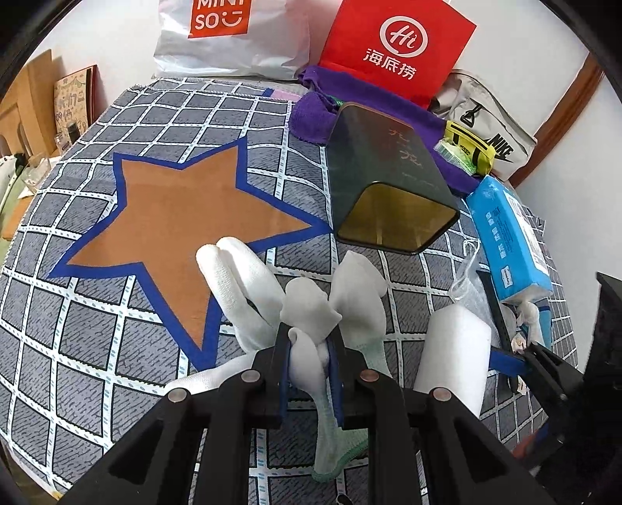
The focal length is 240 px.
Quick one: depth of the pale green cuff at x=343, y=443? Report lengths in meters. Around 0.098 meters.
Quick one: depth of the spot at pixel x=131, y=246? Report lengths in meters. Around 0.123 meters.
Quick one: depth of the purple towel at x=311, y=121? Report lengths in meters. Around 0.199 meters.
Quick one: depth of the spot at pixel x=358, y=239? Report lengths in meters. Around 0.170 meters.
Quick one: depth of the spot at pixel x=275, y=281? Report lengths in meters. Around 0.117 meters.
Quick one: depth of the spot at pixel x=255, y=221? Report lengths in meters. Around 0.156 meters.
